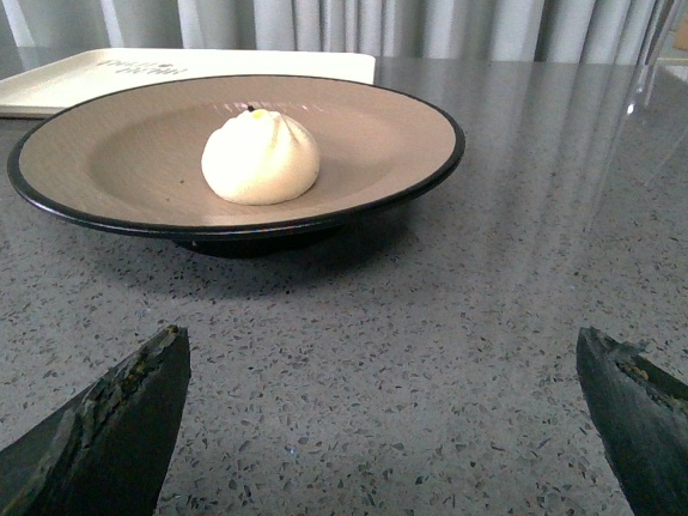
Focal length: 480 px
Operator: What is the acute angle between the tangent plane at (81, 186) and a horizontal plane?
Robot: 29 degrees
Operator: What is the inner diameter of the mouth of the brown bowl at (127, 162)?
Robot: 20 cm
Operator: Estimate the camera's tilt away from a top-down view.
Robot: 57 degrees
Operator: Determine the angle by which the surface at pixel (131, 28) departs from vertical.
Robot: 2 degrees
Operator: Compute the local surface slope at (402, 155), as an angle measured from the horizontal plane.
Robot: 30 degrees
